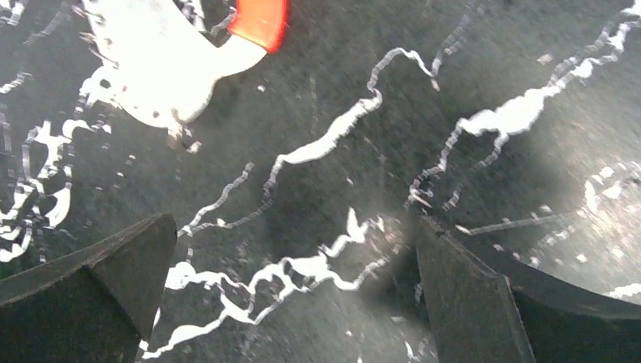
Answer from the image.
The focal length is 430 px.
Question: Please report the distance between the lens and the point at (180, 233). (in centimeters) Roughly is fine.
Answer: 21 cm

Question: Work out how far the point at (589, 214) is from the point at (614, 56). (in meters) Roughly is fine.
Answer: 0.05 m

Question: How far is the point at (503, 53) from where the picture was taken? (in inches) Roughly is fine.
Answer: 6 in

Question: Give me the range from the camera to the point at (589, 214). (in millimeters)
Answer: 144 mm

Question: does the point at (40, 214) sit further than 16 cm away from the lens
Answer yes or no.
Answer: yes

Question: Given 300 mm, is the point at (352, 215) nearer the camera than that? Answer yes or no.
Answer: yes

